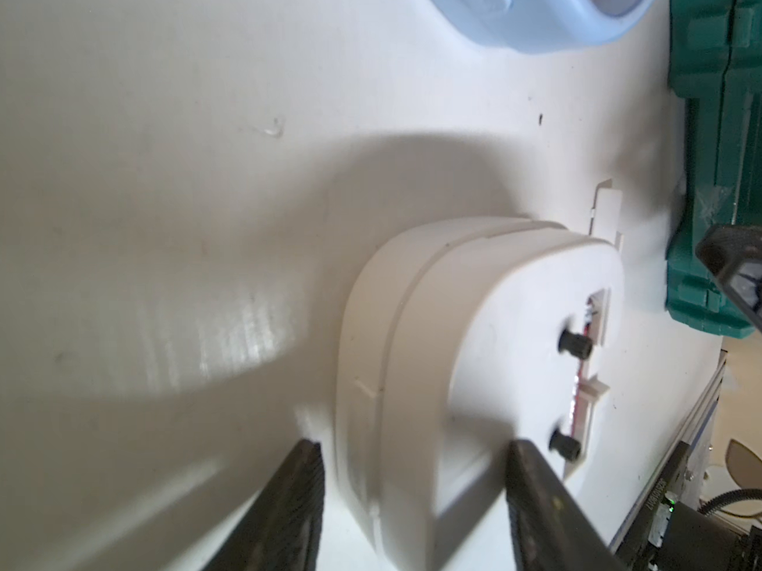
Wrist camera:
Along the tool axis, the white battery cover at (x=608, y=212) sits beyond the tool tip by five inches.
Centering the claw on the white battery cover at (x=608, y=212) means moving it four inches to the right and zero inches up.
